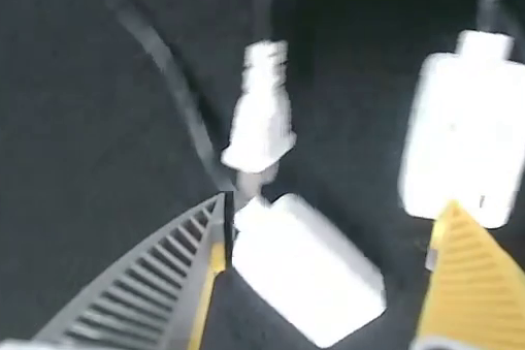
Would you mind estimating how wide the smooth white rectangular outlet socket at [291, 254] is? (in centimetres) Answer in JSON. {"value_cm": 3.4}
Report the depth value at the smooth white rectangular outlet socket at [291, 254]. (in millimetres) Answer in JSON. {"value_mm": 151}
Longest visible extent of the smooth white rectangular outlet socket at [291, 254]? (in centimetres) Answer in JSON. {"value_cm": 5.3}
